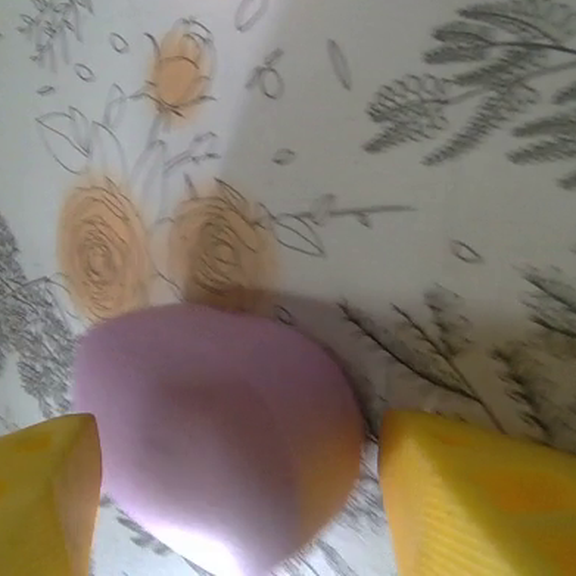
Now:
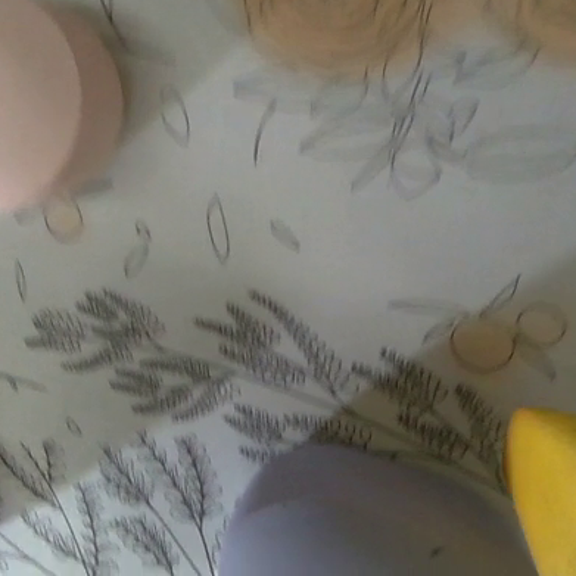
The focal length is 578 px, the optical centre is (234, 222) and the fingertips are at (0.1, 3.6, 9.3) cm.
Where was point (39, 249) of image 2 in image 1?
[352, 5]
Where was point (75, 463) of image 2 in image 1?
[483, 313]
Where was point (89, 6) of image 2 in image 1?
out of view
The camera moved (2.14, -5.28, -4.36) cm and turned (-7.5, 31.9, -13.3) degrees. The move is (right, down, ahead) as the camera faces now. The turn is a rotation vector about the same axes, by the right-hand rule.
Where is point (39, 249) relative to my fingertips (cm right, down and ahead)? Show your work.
Match in image 1: (352, 5)
Lens distortion: small
With the camera's turn undone = (352, 5) rotated by (7.5, -31.9, 13.3) degrees = (82, -96)
Shift in y = -96 - 249 = -345 px
Pixels from centre = -96 - 222 = -318 px
Depth = (focal length · move down - pixels from centre · move ahead) / shift = (578 · (-5.28) - (-318) · (-4.36)) / (-345) = (-3051.84 - 1386.48) / (-345) = -4438.32 / (-345) = 12.9 cm
Right of the camera = (x - centre x) · depth / focal length = (39 - 234) · 12.9 / 578 = -4.4 cm
Down from the camera = (y - centre y) · depth / focal length = (249 - 222) · 12.9 / 578 = 0.6 cm
From the fingertips = (right, down, depth) - fingertips = (-4.4, 0.6, 12.9) - (0.1, 3.6, 9.3) = (-4.5, -3.0, 3.6) cm
Between the fingers? no
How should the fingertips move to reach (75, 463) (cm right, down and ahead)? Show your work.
Match in image 1: (483, 313)
Lens distortion: small
With the camera's turn undone = (483, 313) rotated by (7.5, -31.9, 13.3) degrees = (131, 246)
Shift in y = 246 - 463 = -217 px
Pixels from centre = 246 - 222 = 24 px
Depth = (focal length · move down - pixels from centre · move ahead) / shift = (578 · (-5.28) - 24 · (-4.36)) / (-217) = (-3051.84 - (-104.64)) / (-217) = -2947.2 / (-217) = 13.6 cm
Right of the camera = (x - centre x) · depth / focal length = (75 - 234) · 13.6 / 578 = -3.7 cm
Down from the camera = (y - centre y) · depth / focal length = (463 - 222) · 13.6 / 578 = 5.7 cm
From the fingertips = (right, down, depth) - fingertips = (-3.7, 5.7, 13.6) - (0.1, 3.6, 9.3) = (-3.8, 2.1, 4.3) cm
Between the fingers? no
